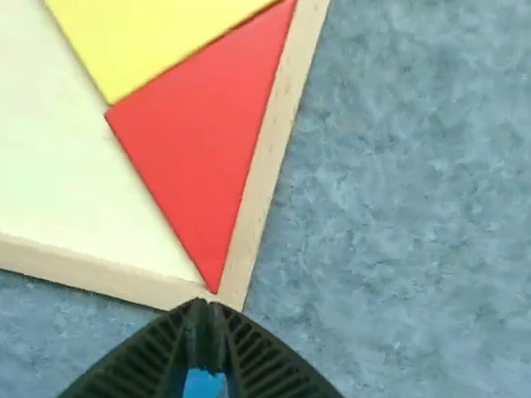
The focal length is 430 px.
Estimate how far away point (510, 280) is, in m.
0.148
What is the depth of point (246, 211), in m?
0.140
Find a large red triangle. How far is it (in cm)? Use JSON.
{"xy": [186, 129], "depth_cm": 13.7}
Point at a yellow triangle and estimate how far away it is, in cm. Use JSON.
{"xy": [126, 41], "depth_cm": 13.3}
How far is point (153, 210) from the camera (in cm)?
14.8
